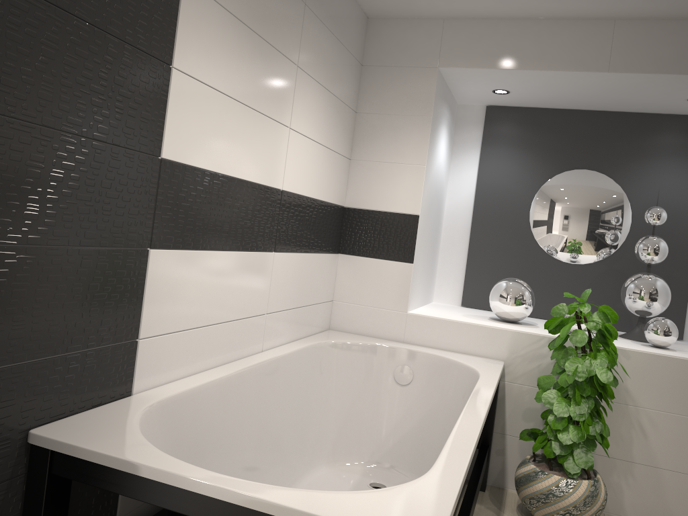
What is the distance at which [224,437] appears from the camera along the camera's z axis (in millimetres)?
2182

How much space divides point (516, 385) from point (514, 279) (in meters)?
0.64

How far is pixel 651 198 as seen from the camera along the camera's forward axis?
3746 mm

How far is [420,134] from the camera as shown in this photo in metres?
3.39

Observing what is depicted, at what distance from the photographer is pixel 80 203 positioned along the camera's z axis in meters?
1.53

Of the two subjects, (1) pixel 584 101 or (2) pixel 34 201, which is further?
(1) pixel 584 101

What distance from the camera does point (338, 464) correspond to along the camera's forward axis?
311cm

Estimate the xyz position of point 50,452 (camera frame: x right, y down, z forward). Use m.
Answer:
(-0.71, 0.51, 1.43)

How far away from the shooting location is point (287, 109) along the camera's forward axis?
2617 mm

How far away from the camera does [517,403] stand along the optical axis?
317 centimetres

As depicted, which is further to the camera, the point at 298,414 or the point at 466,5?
the point at 466,5

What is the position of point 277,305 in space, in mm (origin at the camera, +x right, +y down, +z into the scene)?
(-308, 312, 2775)

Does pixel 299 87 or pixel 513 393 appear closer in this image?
pixel 299 87

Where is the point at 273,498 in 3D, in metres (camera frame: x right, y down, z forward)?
(-0.15, 0.54, 1.25)

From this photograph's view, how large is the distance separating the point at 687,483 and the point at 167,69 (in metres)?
3.01

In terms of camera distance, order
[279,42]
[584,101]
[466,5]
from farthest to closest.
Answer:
1. [584,101]
2. [466,5]
3. [279,42]

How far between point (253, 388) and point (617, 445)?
1.91 metres

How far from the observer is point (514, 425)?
10.4ft

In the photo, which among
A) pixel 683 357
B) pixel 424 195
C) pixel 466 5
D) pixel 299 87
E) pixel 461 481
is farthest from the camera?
pixel 424 195

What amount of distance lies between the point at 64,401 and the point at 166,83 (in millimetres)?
946

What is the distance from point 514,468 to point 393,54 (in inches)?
94.3

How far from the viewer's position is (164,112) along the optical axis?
181 centimetres

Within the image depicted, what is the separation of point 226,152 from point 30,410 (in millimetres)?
1081
